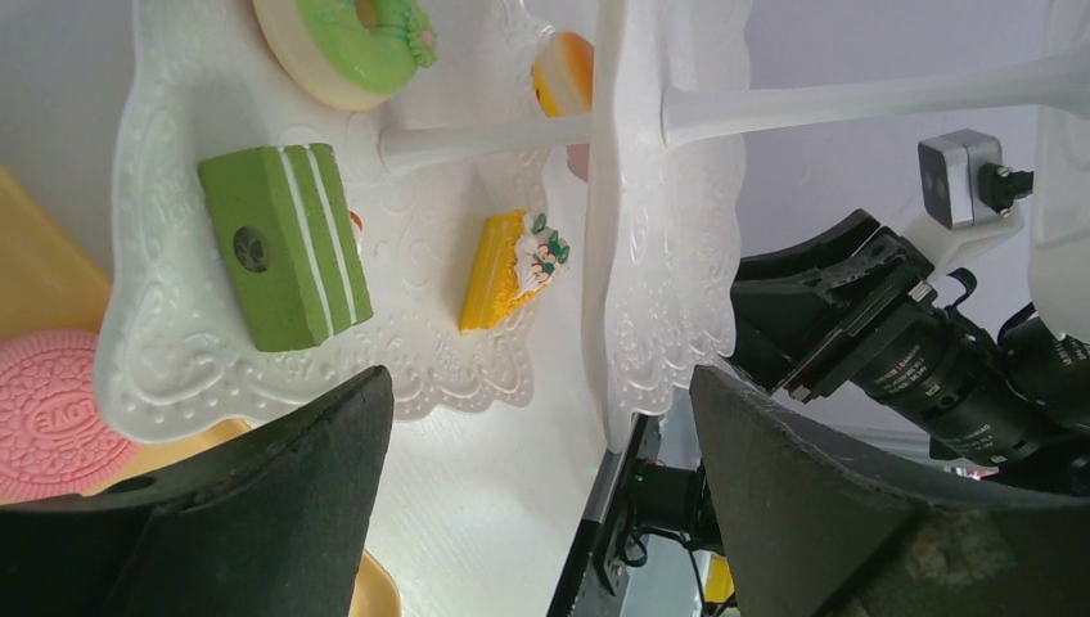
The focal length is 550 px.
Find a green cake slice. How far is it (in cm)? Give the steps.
Position in the image: (274, 192)
Edges: (261, 147), (315, 344)
Apparent size = √((315 - 261)² + (344 - 147)²) = 204 px
True size ≈ 6.5 cm
Depth = focal length · true size / apparent size = 550 · 6.5 / 204 = 17.5 cm
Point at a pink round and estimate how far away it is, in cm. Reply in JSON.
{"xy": [62, 450], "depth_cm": 14.2}
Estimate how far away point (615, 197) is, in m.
0.150
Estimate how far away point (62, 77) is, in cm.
14.0
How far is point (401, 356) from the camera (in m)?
0.264
